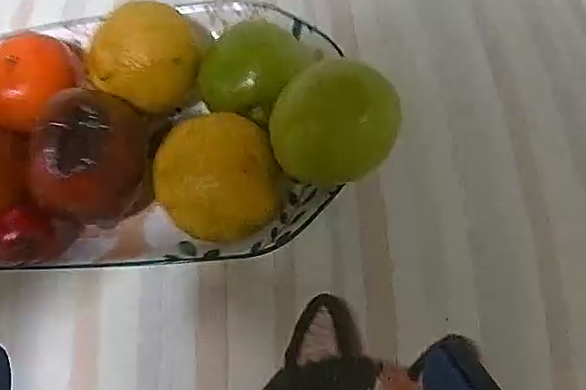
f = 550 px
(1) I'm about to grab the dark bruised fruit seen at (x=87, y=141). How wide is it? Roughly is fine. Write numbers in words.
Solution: five centimetres
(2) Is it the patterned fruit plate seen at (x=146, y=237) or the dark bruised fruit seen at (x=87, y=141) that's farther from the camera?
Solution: the patterned fruit plate
